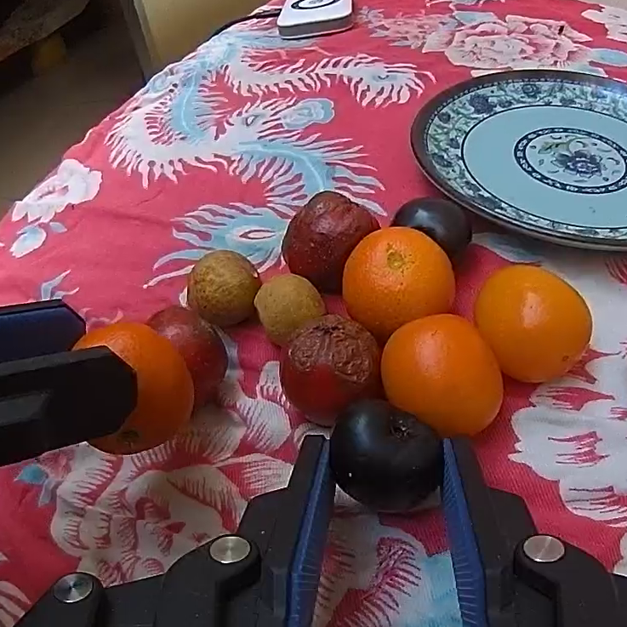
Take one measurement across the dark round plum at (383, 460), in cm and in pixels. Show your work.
True size: about 2.3 cm
Opposite edges: (361, 504), (408, 413)
Size in the image = sqrt((408 - 361)^2 + (504 - 413)^2) = 102 px
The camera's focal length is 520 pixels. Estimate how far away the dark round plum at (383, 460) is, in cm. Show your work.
Distance from the camera = focal length * true size / size in the image = 520 * 2.3 / 102 = 11.7 cm
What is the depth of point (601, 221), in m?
0.188
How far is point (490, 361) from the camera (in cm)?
13.1
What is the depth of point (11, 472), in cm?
14.1
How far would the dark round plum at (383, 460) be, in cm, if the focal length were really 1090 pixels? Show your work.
Distance from the camera = focal length * true size / size in the image = 1090 * 2.3 / 102 = 24.6 cm
